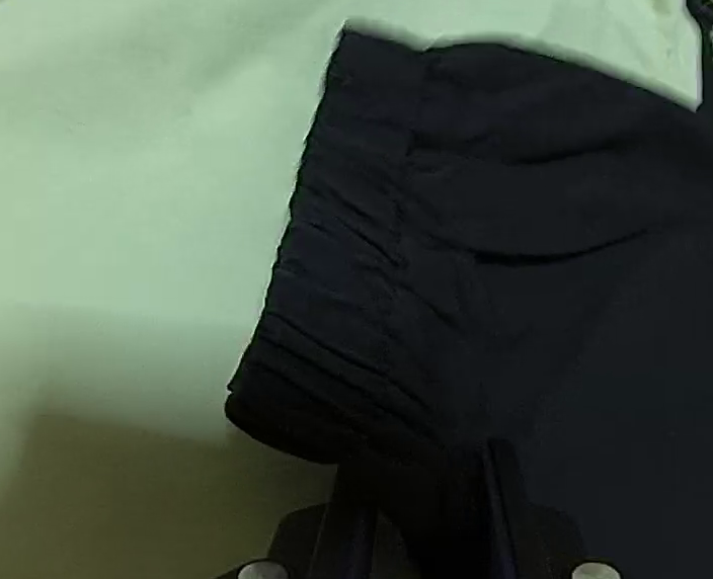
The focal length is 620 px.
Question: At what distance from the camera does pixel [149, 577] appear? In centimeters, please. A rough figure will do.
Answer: The camera is 11 cm from pixel [149, 577].

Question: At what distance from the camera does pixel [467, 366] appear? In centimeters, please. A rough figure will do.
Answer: The camera is 13 cm from pixel [467, 366].

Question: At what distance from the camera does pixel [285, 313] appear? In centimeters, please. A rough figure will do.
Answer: The camera is 12 cm from pixel [285, 313].

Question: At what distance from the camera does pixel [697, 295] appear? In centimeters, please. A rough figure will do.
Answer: The camera is 16 cm from pixel [697, 295].

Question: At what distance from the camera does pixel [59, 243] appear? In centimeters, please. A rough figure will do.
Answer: The camera is 12 cm from pixel [59, 243].

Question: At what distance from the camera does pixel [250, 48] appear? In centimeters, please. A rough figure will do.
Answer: The camera is 14 cm from pixel [250, 48].

